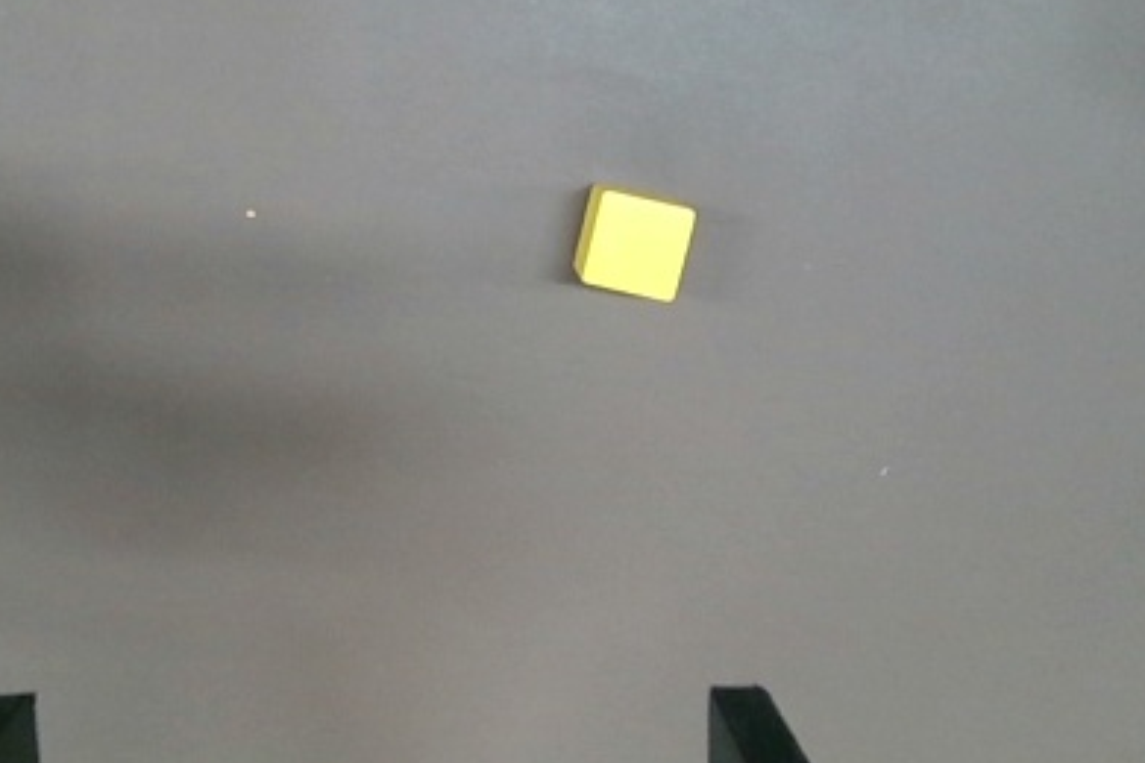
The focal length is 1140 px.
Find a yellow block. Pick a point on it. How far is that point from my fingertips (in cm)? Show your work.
Where the fingertips would meet: at (375, 711), depth: about 16.4 cm
Yellow block: at (635, 236), depth: about 58.7 cm
Forward = object depth - fingertip depth = 58.7 - 16.4 = 42.3 cm
Right of the fingertips: about 10.6 cm
Down from the fingertips: about -9.2 cm
Distance = sqrt(forward^2 + right^2 + down^2) = sqrt(42.3^2 + 10.6^2 + (-9.2)^2) = 44.6 cm
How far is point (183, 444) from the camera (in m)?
0.662
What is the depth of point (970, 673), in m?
0.673
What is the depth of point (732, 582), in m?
0.668
